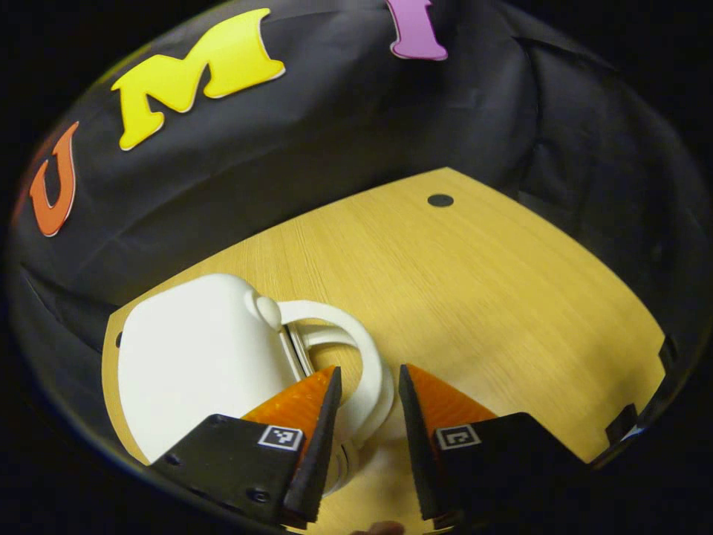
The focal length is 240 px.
How do the surface at [205, 342] and the surface at [377, 324] compare, which is closer to the camera?
Answer: The surface at [205, 342]
Tell me how far into the scene the surface at [362, 397] sits, measured from the camera.
Answer: 0.152m
More than 0.6m between the camera and the surface at [390, 246]? Reply YES or NO.
Answer: NO
What is the depth value of the surface at [306, 383]?
Answer: 0.112m
Between the surface at [495, 143] and the surface at [180, 336], which is further from where the shot was taken?
Answer: The surface at [495, 143]
Distance of the surface at [390, 246] relative to the surface at [180, 336]?
Answer: 0.321m
